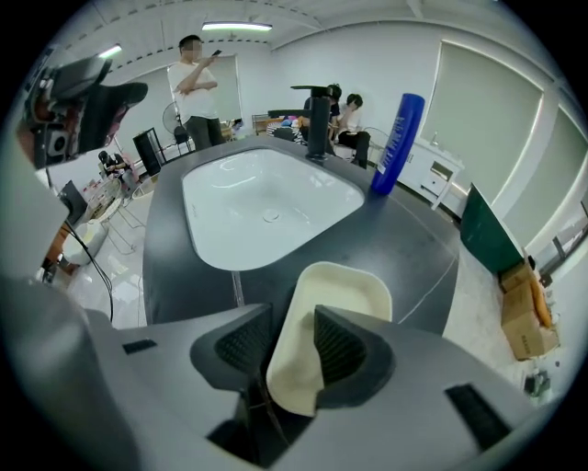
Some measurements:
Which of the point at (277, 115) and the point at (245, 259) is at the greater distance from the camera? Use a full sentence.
Of the point at (277, 115) and the point at (245, 259), the camera is farther from the point at (277, 115).

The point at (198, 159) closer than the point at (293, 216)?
no

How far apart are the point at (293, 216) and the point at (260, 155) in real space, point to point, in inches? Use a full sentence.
Between the point at (293, 216) and the point at (260, 155), the distance is 13.6 in.

